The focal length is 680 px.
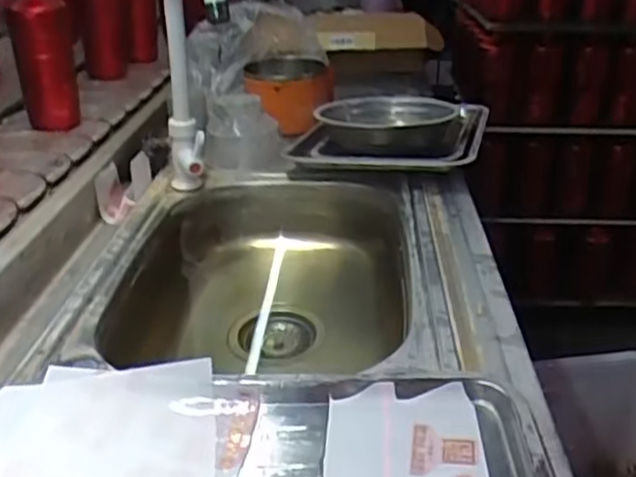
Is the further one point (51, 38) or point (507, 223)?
point (507, 223)

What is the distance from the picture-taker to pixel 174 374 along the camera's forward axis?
517 millimetres

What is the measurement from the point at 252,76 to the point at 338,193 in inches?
10.41

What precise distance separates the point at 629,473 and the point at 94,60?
4.198ft

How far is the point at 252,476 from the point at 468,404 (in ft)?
0.530

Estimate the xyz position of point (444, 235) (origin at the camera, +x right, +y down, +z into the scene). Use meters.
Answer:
(0.140, -0.004, 0.751)

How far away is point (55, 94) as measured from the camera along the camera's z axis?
101.4 cm

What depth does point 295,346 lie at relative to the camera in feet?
2.336

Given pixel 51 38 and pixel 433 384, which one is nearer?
pixel 433 384

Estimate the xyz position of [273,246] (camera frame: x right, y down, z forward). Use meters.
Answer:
(-0.054, 0.009, 0.833)

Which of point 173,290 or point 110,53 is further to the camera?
point 110,53

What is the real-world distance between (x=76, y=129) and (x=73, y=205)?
274mm

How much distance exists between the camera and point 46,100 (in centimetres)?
101.8

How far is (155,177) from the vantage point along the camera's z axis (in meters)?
0.918

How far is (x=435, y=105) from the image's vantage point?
991 millimetres

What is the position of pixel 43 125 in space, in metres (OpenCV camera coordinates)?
(-0.410, -0.170, 1.043)

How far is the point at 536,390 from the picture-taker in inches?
19.96

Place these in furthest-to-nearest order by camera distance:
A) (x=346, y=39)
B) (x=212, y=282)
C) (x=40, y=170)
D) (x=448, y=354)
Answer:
(x=346, y=39)
(x=40, y=170)
(x=212, y=282)
(x=448, y=354)

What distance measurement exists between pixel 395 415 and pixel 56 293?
0.414 m

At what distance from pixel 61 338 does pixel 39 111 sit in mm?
549

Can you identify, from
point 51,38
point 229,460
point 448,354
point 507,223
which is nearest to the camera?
point 229,460

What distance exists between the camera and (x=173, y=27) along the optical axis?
0.772 metres

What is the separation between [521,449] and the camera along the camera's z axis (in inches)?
17.49
